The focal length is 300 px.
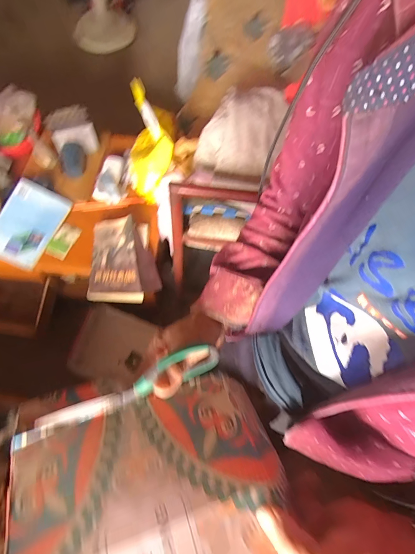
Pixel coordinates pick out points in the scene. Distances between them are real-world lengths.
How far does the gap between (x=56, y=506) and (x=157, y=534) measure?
10.0 centimetres

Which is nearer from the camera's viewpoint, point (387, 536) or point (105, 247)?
point (387, 536)

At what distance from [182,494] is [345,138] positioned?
32.4cm

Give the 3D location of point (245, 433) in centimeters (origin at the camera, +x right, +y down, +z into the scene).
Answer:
(4.1, 17.1, 33.2)

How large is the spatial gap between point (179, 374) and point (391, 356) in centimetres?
20.9

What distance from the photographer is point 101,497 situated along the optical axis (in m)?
0.285

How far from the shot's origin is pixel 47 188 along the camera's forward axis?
104.5 centimetres

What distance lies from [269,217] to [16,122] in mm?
1129

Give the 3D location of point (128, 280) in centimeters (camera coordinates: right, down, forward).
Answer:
(-25.3, 1.2, 96.6)

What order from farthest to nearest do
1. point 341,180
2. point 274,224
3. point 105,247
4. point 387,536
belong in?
point 105,247, point 274,224, point 387,536, point 341,180

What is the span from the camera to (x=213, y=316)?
15.51 inches

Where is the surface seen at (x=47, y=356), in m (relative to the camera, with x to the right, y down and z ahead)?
(-0.646, 0.319, 1.217)

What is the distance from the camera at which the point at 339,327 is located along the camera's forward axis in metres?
0.324

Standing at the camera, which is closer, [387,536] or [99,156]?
[387,536]

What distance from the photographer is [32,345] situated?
1.189 meters

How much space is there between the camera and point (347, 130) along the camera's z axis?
0.179 m

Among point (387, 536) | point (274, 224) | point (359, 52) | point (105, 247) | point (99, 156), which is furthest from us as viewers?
point (99, 156)

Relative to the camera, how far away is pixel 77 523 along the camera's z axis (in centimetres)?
27.5

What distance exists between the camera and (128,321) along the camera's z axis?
1323 millimetres

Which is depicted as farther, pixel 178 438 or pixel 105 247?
pixel 105 247

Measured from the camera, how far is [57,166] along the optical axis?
1093 millimetres

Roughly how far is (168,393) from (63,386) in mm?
1127

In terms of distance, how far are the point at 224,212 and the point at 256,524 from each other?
2.456 ft
